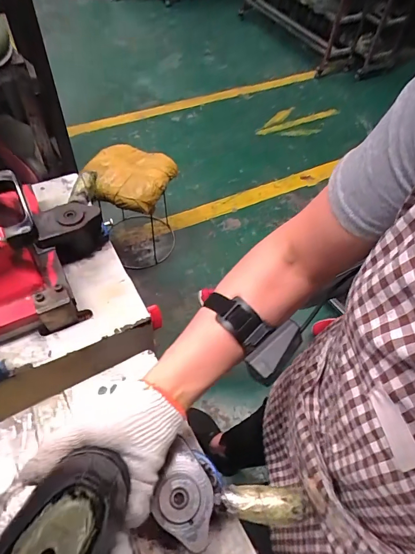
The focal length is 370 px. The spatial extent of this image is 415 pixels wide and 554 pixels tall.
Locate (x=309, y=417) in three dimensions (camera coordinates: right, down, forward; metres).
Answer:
(0.120, 0.164, 0.437)

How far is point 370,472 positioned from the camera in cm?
31.2

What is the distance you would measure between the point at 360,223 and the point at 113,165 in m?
1.42

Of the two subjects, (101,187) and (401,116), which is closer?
(401,116)

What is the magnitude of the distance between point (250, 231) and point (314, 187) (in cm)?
59.4

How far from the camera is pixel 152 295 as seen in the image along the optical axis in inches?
64.21

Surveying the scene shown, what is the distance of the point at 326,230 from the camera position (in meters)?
0.40

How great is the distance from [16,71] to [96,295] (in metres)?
0.42

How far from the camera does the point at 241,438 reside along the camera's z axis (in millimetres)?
1116

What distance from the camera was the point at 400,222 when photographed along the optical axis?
0.915 ft

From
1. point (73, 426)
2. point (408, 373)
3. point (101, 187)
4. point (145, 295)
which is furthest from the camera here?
point (145, 295)

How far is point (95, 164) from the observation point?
1561 millimetres

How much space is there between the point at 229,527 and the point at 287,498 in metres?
0.09

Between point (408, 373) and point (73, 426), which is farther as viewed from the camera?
point (73, 426)

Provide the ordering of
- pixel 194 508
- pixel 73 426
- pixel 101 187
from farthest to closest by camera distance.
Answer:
pixel 101 187 > pixel 73 426 > pixel 194 508

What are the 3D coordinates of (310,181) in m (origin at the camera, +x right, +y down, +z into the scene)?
(0.671, -0.626, 2.431)

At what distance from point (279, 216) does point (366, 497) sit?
77.55 inches

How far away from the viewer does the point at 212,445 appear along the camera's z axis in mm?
1217

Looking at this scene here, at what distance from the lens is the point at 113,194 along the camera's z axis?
1469 millimetres

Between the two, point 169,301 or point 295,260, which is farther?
point 169,301

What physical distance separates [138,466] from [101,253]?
0.40 metres

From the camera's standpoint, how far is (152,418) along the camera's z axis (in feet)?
1.17

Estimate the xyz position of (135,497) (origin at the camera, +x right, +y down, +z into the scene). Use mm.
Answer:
(-60, 184, 310)
